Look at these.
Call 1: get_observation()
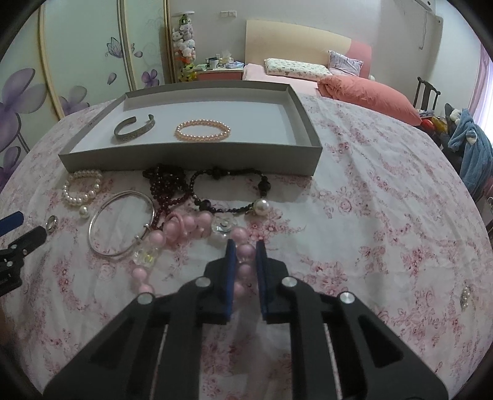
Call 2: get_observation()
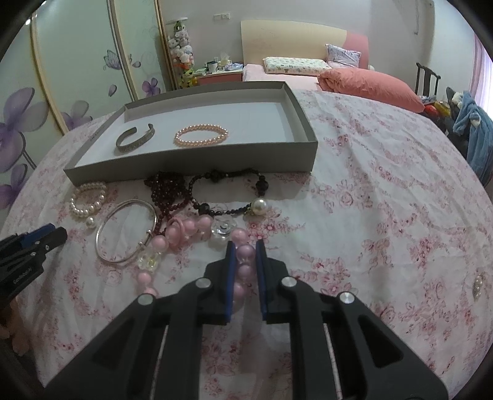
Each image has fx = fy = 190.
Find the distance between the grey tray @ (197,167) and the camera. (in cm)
17.3
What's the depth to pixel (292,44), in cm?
146.9
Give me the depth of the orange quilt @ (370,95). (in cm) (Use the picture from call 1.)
83.3
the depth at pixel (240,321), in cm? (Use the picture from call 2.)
10.0
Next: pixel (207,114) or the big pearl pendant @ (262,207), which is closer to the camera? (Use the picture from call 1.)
big pearl pendant @ (262,207)
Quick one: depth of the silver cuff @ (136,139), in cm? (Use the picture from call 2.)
25.0
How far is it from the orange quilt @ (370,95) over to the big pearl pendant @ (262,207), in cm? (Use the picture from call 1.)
120.5
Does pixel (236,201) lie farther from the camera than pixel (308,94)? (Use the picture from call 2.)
No
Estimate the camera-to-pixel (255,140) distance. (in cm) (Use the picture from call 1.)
21.4
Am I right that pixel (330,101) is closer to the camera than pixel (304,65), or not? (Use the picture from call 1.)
Yes
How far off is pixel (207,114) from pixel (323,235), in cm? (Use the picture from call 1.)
22.9
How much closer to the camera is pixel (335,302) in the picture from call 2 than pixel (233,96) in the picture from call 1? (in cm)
23.3
